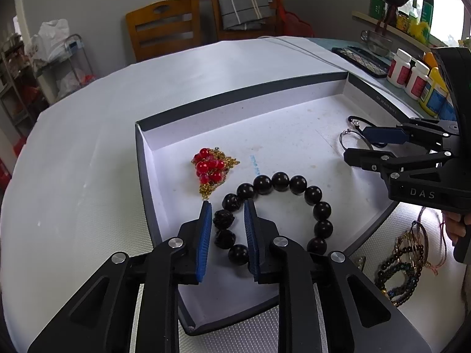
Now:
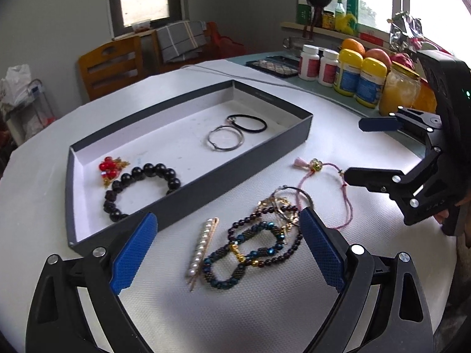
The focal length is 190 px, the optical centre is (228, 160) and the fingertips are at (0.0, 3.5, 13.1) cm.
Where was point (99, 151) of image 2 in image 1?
[181, 133]
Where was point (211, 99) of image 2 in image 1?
[325, 89]
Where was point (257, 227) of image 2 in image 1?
[397, 269]
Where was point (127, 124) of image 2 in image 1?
[226, 103]
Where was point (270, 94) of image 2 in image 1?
[393, 104]
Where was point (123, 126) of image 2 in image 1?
[220, 105]
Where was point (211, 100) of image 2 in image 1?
[325, 90]
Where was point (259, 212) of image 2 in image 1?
[399, 252]
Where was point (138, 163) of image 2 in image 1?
[255, 165]
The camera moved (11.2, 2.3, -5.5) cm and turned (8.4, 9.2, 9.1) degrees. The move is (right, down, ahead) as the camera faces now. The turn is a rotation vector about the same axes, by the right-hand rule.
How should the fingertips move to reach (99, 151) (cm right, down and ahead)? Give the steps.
Same point in image 1: (181, 133)
Lens distortion: too large to triangulate
Depth ~ 23.1 cm
Right of the camera ~ -19.0 cm
Down from the camera ~ -1.2 cm
Offset = (right, down, depth) - fingertips = (-19.0, -1.2, 23.1) - (0.0, 3.5, 13.1) = (-19.0, -4.7, 10.0) cm
Would the fingertips close on that exact spot? no
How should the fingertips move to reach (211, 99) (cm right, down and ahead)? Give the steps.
Same point in image 1: (325, 89)
Lens distortion: too large to triangulate
Depth ~ 31.3 cm
Right of the camera ~ -3.0 cm
Down from the camera ~ -10.3 cm
Offset = (right, down, depth) - fingertips = (-3.0, -10.3, 31.3) - (0.0, 3.5, 13.1) = (-3.0, -13.8, 18.2) cm
Would the fingertips close on that exact spot? no
